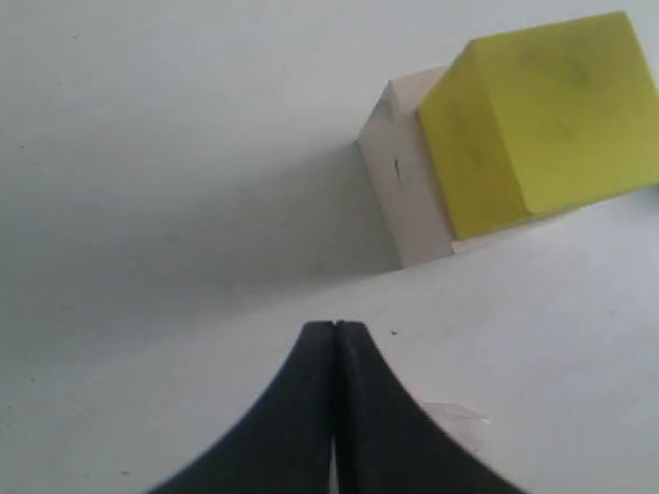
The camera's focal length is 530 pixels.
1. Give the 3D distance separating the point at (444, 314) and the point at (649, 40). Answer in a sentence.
Between the point at (444, 314) and the point at (649, 40), the distance is 233 millimetres.
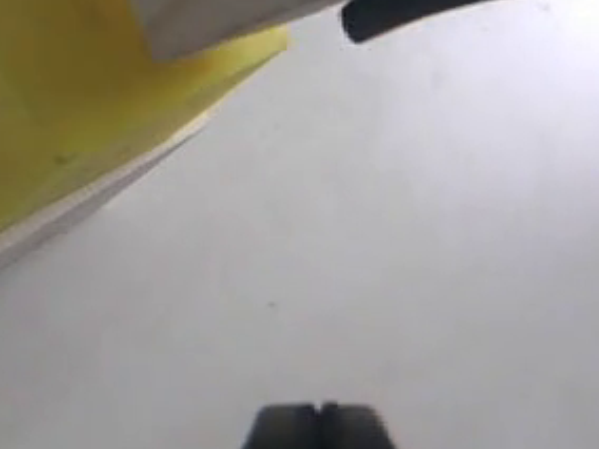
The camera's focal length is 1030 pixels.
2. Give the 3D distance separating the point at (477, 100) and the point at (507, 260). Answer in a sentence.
Between the point at (477, 100) and the point at (507, 260), the distance is 71 millimetres.
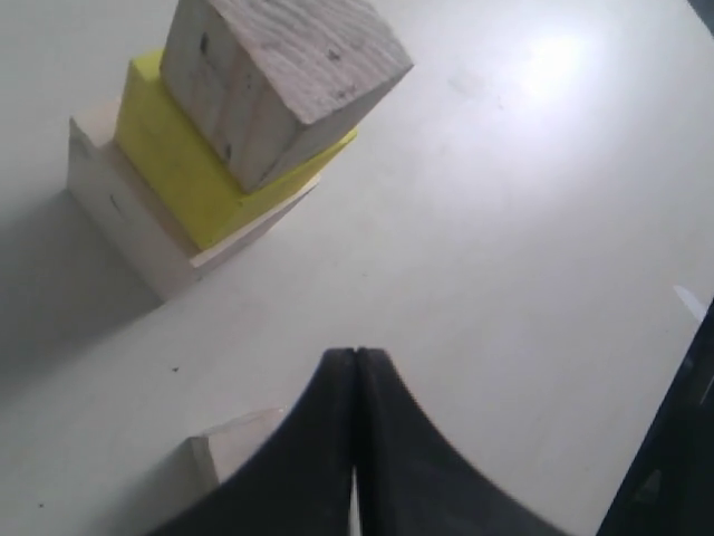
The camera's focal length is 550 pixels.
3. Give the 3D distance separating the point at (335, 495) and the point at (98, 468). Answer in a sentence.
Between the point at (335, 495) and the point at (98, 468), the distance is 240 millimetres.
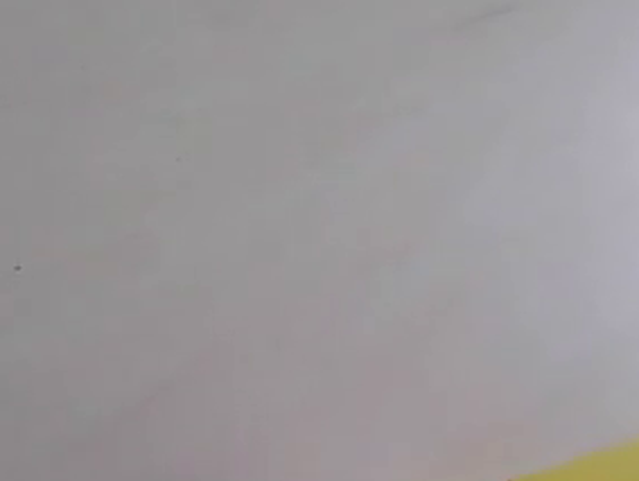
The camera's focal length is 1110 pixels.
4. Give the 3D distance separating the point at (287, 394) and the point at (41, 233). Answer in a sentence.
Between the point at (287, 394) and the point at (41, 233), the distance is 93 millimetres.
